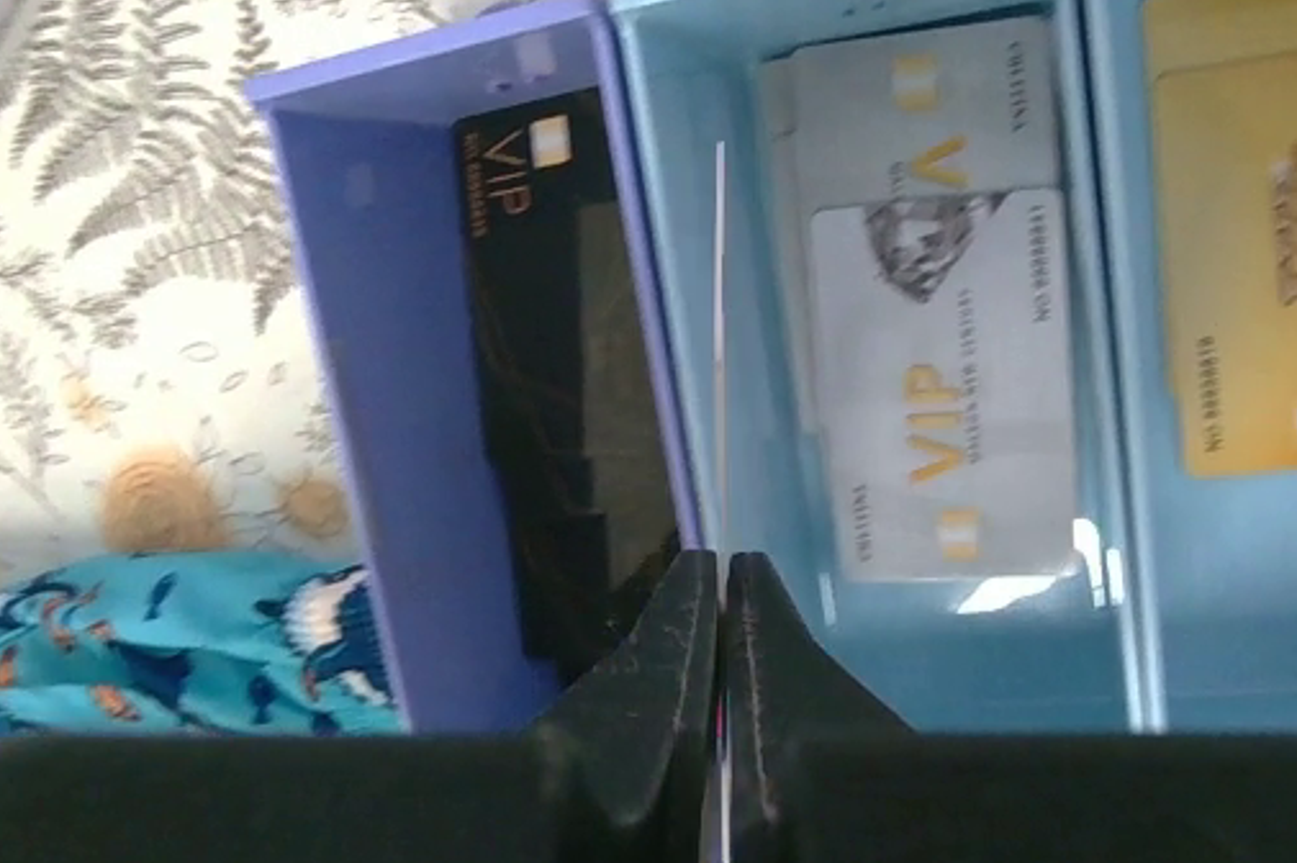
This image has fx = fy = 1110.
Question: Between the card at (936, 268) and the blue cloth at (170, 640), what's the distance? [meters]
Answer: They're about 0.219 m apart.

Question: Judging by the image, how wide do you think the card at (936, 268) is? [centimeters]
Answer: 5.5 cm

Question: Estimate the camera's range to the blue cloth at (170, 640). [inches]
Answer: That's 11.4 in.

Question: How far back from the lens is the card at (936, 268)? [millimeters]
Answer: The card at (936, 268) sits about 243 mm away.

